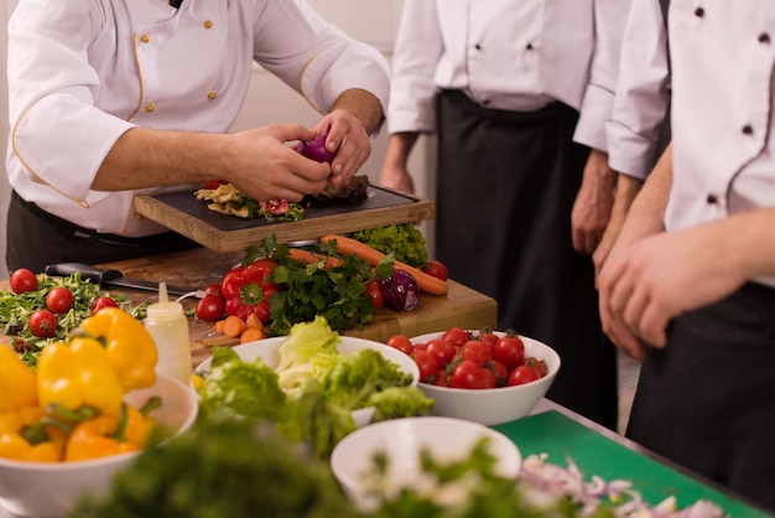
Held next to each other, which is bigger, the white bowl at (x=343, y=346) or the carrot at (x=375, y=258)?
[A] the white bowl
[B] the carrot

A

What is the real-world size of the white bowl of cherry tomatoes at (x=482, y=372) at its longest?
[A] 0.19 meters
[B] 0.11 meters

A

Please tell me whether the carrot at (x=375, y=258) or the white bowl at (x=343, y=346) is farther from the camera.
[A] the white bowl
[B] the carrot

B

